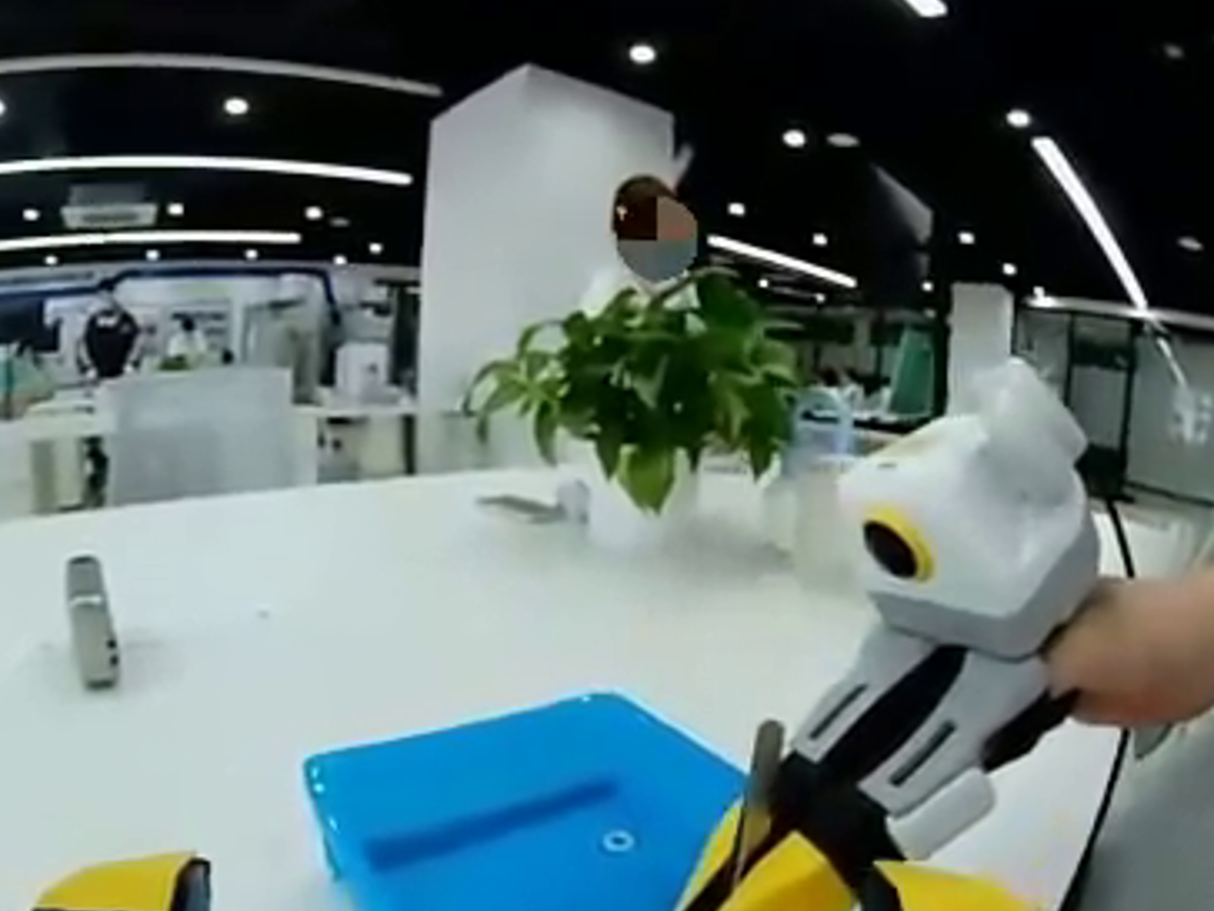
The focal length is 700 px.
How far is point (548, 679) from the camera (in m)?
0.502
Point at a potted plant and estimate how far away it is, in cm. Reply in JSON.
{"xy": [672, 375], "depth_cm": 73.2}
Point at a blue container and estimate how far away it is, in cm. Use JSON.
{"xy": [515, 845], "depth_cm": 31.2}
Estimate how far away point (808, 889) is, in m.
0.174
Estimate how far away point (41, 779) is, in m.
0.311
